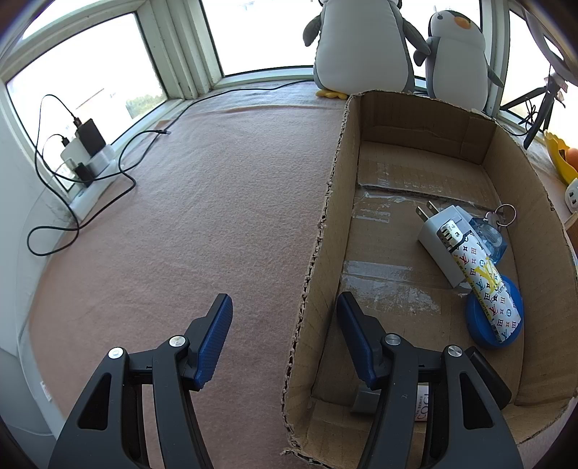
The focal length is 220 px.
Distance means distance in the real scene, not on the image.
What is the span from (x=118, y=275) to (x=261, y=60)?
1.799 ft

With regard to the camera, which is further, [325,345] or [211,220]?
[211,220]

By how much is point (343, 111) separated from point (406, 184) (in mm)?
176

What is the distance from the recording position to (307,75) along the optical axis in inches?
15.13

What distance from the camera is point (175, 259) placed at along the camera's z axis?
0.554 feet

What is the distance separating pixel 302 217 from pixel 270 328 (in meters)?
0.087

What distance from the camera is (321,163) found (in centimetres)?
20.7

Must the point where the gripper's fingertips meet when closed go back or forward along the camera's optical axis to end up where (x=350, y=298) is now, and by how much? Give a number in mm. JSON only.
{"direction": "back", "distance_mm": 24}

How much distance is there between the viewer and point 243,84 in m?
0.440

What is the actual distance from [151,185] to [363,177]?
0.251 m

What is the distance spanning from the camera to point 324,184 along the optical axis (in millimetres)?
190

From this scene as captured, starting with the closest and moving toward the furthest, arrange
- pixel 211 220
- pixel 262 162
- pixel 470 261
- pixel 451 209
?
pixel 470 261
pixel 451 209
pixel 211 220
pixel 262 162

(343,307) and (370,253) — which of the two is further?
(370,253)

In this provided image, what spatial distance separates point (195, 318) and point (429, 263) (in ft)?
0.539

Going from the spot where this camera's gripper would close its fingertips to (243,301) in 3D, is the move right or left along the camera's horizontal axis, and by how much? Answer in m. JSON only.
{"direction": "left", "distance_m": 0.028}

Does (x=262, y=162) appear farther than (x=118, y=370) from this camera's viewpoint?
Yes

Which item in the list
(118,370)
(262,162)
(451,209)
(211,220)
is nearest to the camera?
(118,370)

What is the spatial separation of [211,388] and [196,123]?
1.304ft

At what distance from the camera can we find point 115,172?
0.923 ft

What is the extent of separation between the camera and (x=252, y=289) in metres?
0.144

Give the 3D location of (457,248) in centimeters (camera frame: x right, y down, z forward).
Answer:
(9.6, 0.5, 9.8)

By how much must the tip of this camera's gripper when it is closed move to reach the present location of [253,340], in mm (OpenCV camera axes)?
(-20, 26, -7)

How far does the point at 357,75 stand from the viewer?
0.878ft

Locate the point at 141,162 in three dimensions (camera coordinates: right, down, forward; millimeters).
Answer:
(-241, -129, 296)

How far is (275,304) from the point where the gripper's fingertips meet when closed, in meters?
0.010

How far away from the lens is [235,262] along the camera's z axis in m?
0.158

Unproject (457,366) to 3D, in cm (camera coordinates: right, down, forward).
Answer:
(6.1, 4.5, 5.2)
